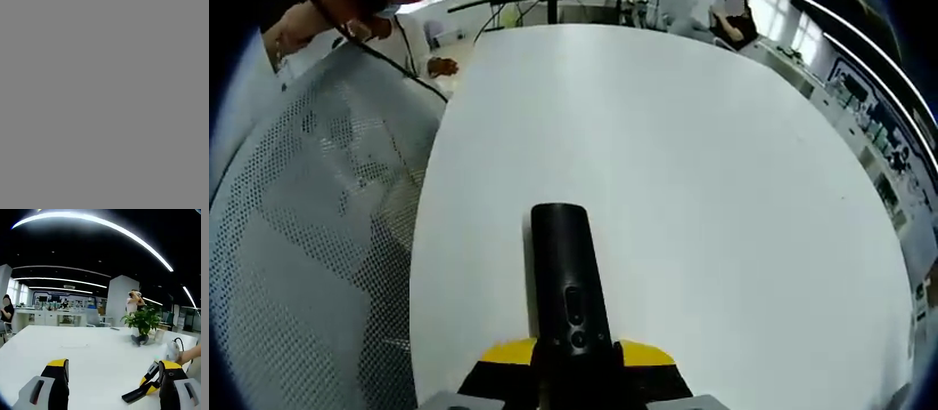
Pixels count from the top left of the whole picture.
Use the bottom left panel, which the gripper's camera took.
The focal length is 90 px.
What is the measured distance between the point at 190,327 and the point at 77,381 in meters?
5.354

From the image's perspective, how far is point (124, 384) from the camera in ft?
0.786

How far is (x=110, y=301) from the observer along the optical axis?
348.5cm

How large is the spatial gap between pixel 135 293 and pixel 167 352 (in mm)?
1620

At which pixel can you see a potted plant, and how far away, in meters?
[142,322], 0.716 meters

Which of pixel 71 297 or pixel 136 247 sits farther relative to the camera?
pixel 71 297

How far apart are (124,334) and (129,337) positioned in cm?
11.3

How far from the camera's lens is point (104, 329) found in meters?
1.144

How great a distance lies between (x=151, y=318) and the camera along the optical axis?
0.708 meters

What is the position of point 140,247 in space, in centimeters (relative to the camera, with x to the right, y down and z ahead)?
(87.9, -155.2, 160.1)

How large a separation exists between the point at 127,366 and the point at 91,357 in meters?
0.204

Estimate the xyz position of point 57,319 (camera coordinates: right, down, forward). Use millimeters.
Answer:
(-1250, 244, 2337)

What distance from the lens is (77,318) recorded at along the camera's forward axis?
9.436 feet

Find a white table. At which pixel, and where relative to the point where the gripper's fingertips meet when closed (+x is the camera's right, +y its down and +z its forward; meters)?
[81, 355], offset (-0.134, 0.200, 0.333)

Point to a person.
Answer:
(5, 311)

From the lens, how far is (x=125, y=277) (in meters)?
3.072

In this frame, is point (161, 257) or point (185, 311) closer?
point (161, 257)

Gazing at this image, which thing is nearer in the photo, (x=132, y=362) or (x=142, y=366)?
(x=142, y=366)

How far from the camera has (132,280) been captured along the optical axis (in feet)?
10.393

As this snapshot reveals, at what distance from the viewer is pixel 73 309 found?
2986 millimetres
